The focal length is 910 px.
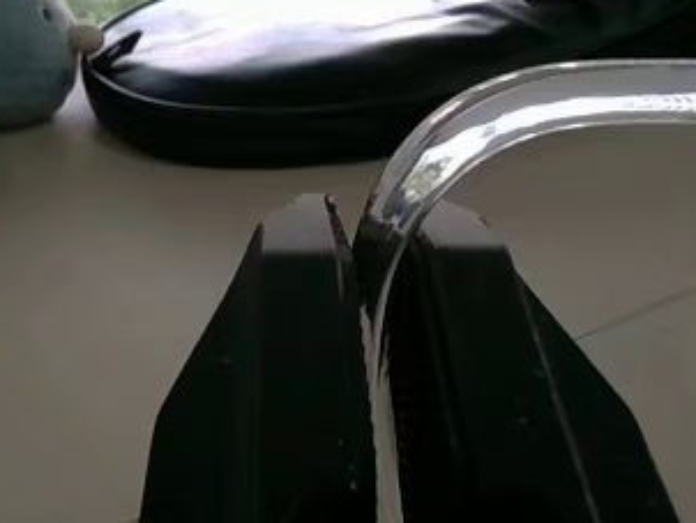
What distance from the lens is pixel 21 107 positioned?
1.216 ft

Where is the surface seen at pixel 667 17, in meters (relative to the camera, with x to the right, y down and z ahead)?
(0.122, -0.093, 0.347)

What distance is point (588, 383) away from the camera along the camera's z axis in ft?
0.231

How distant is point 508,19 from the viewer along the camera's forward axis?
1.109ft

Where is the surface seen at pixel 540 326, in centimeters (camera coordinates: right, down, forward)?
(1.5, 0.5, 7.3)

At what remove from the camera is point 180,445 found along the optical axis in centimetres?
6.6

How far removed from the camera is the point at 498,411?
67mm

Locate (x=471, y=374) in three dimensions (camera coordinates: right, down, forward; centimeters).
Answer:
(0.9, 0.8, 6.9)

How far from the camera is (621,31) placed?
0.342 metres

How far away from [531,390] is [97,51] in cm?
33.4

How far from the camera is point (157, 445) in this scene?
0.066 meters

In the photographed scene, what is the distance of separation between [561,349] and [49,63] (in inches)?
13.32

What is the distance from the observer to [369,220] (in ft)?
0.283

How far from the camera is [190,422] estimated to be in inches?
2.65

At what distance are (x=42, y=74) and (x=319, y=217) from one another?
317mm

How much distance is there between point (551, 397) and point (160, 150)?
0.926 ft

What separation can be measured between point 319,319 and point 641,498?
0.085 ft
